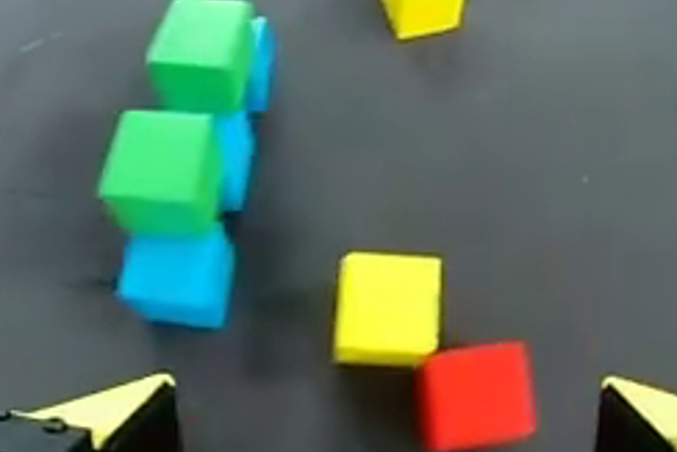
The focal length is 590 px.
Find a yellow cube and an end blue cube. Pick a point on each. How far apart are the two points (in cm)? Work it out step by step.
Yellow cube: at (387, 314), depth: about 17.9 cm
End blue cube: at (176, 284), depth: about 17.8 cm
Difference in the image plane: about 6.8 cm
Depth difference = 17.9 - 17.8 = 0.1 cm
Total distance = sqrt(difference in the image plane^2 + depth difference^2) = sqrt(6.8^2 + 0.1^2) = 6.8 cm
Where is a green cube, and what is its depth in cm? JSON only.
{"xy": [165, 162], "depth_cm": 16.5}
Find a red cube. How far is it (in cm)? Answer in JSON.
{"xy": [478, 403], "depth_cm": 16.7}
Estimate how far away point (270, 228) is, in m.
0.22
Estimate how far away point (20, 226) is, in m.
0.21
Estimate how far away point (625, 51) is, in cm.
28.0
